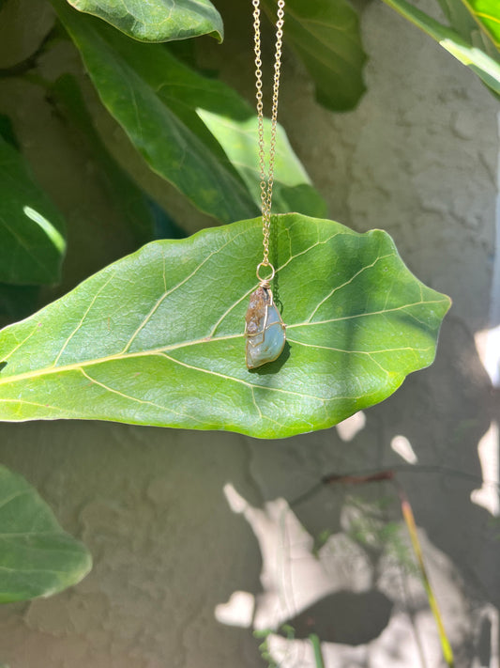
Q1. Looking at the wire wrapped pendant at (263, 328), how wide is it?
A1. 0.4 inches

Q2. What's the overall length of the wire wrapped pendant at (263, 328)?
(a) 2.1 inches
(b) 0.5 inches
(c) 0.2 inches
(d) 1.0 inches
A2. d

